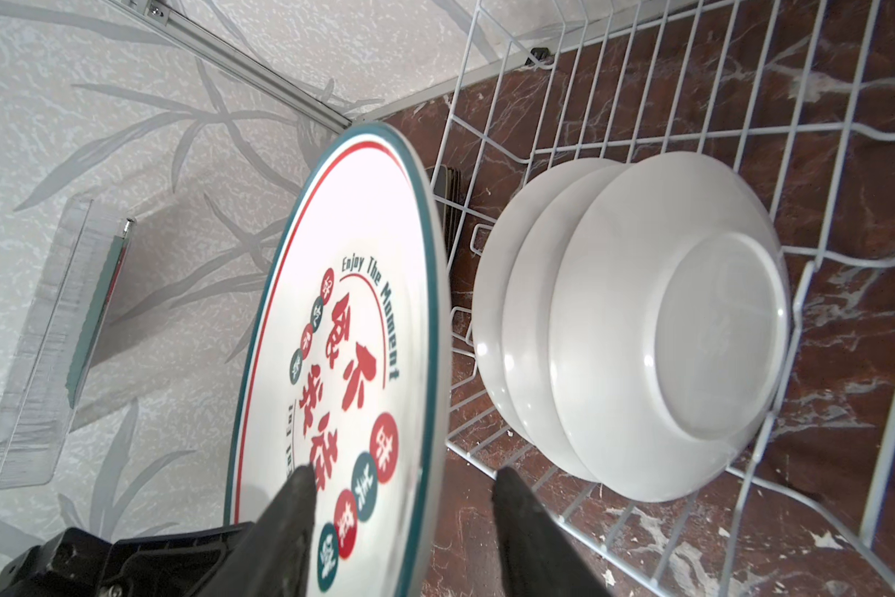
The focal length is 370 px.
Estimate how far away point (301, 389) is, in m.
0.204
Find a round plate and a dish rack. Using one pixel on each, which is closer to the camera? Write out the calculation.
Round plate: at (670, 301), depth ≈ 18.7 cm
Dish rack: at (582, 32), depth ≈ 42.9 cm
Comparison: 18.7 < 42.9
Closer: round plate
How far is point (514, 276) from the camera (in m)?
0.217
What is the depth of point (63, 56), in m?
0.542
